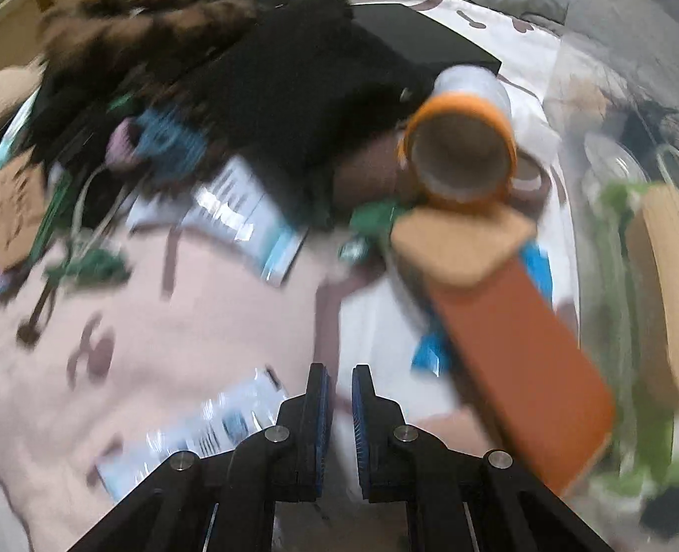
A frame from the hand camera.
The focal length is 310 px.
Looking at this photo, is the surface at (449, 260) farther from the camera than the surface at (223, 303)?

no

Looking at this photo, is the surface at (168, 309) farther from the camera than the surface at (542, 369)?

yes

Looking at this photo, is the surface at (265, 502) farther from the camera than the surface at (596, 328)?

no

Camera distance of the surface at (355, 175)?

11.8 cm

